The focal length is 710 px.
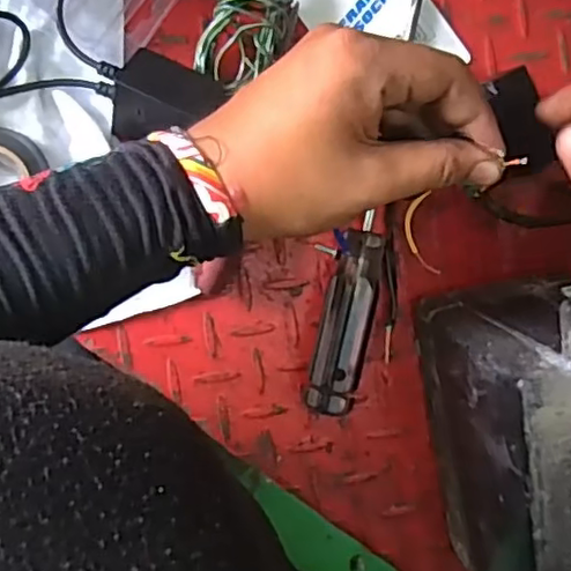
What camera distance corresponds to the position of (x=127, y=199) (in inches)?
10.27

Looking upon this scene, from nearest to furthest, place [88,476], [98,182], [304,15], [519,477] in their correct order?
[88,476]
[98,182]
[519,477]
[304,15]

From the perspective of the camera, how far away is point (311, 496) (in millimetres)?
433

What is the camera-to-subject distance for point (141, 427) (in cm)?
13.6

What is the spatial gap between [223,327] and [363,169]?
0.16 metres

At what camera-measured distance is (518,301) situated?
394mm

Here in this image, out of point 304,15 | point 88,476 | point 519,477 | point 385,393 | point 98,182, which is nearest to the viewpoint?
point 88,476

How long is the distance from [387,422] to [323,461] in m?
0.04

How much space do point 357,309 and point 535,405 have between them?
104mm

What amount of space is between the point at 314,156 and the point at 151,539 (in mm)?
185

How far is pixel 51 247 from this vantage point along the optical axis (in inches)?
9.74

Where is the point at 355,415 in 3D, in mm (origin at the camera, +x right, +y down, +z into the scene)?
(40, 75, 432)

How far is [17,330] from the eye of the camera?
244 millimetres

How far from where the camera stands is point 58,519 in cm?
11.0

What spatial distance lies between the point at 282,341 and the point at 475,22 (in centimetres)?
21.9

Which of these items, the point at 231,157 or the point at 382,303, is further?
the point at 382,303

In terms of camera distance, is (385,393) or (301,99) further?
(385,393)

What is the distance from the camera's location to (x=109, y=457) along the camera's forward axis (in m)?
0.12

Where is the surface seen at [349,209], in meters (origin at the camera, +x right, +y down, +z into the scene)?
(0.026, -0.031, 0.287)

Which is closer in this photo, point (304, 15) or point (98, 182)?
point (98, 182)

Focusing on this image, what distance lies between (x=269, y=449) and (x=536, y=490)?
0.14 meters

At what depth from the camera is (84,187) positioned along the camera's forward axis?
26.0cm

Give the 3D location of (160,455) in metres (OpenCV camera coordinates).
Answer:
(-0.023, 0.030, 0.131)
